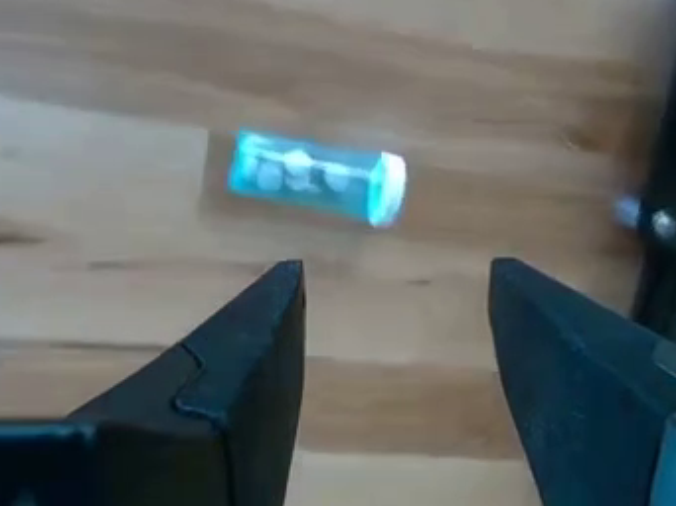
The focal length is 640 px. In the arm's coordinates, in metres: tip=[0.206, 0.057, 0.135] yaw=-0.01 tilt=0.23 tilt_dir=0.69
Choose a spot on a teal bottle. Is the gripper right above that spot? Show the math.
Teal bottle: pixel (317, 178)
Going straight down, the gripper lands at: (307, 145)
Gap right in the image ~ 0.003 m
Gap up in the image ~ -0.013 m
Image right, in the arm's axes = (cos(yaw), sin(yaw)) = (cos(-0.01), sin(-0.01)) = (1.000, -0.010)
Image up, in the arm's axes = (-sin(yaw), cos(yaw)) = (0.010, 1.000)
Move = gap right * image right + gap up * image up = 0.003 * (1.000, -0.010) + (-0.013) * (0.010, 1.000) = (0.003, -0.013) m
Target = tip + move = (0.206, 0.057) + (0.003, -0.013) = (0.209, 0.044) m
Length of the move = sqrt(0.003**2 + (-0.013)**2) = 0.013 m
Lined up (within 0.02 m)? 0.013 < 0.02, so yes
